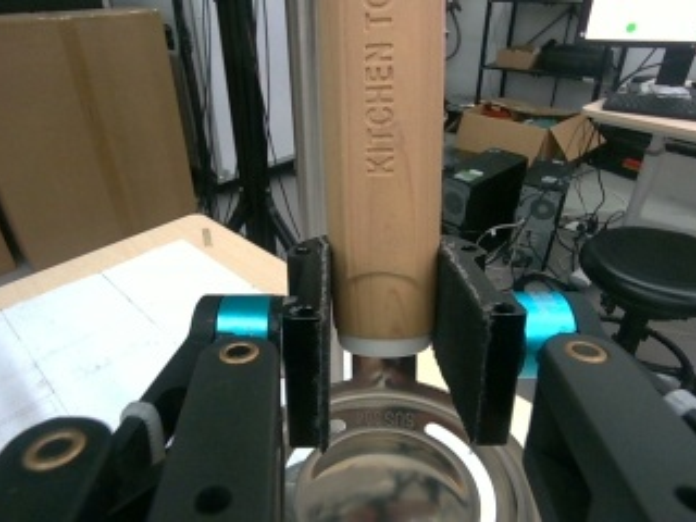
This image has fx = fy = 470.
Does point (105, 61) fall at a range of less than 3.8 feet from the camera?
No.
Estimate depth: point (85, 205). In feet, please.
5.9 feet.
So how far is point (270, 240) from point (105, 61), in feet?
3.0 feet.
